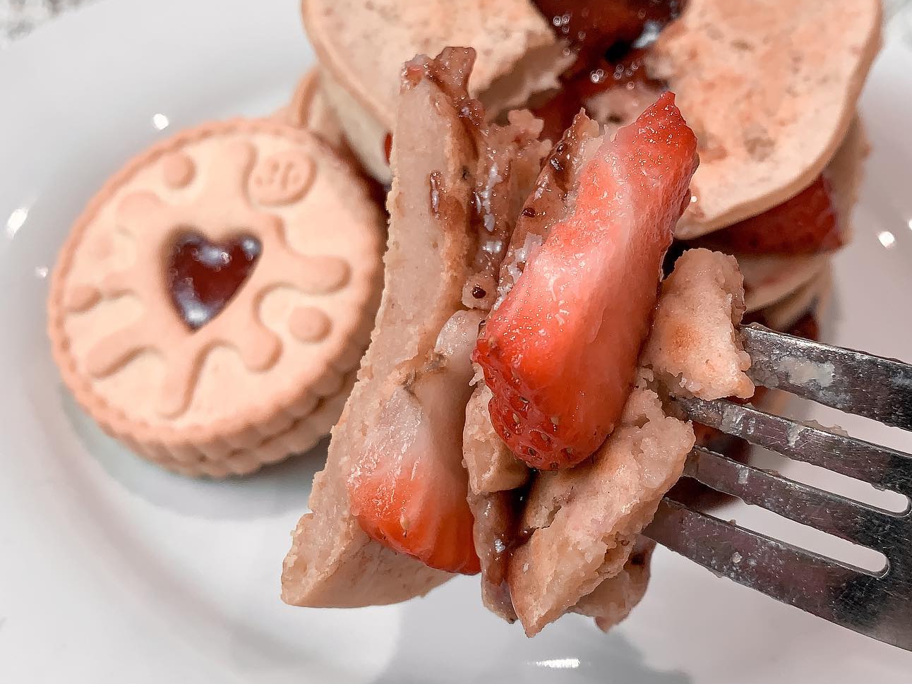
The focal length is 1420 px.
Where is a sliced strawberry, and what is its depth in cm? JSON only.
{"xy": [589, 296], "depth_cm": 14.5}
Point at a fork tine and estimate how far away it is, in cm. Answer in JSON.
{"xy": [808, 442], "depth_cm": 15.4}
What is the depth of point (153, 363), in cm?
21.7
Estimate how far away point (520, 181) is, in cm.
15.7
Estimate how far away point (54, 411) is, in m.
0.223
